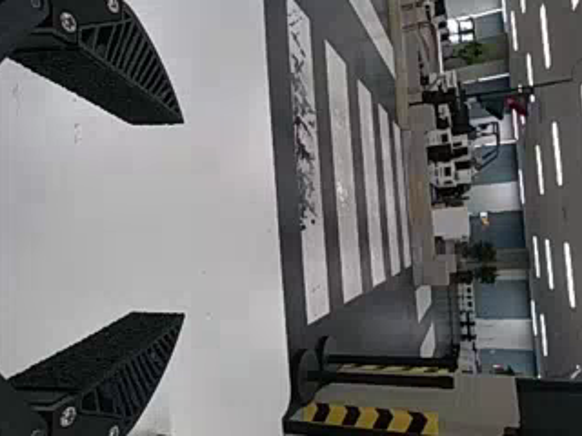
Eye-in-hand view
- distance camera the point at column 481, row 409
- about 2.14m
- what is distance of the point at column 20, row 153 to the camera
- about 0.34m
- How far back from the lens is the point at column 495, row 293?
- about 13.55m
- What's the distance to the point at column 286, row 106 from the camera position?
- about 2.56m
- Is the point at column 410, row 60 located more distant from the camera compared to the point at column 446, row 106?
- no
